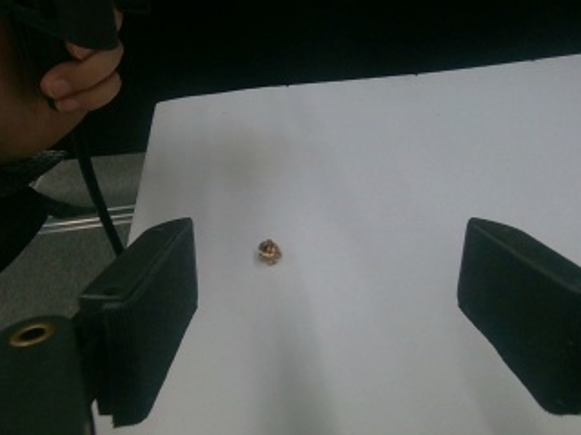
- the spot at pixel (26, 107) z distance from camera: 232 mm
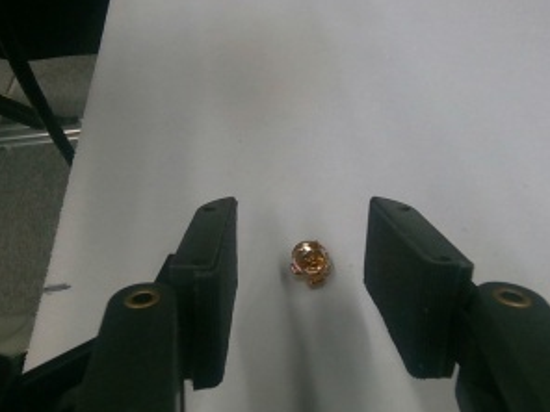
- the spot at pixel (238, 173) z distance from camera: 151 mm
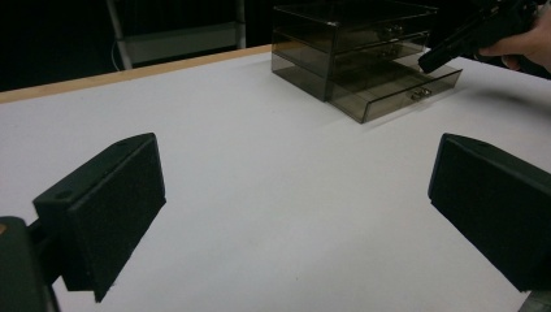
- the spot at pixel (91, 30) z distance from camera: 1411 mm
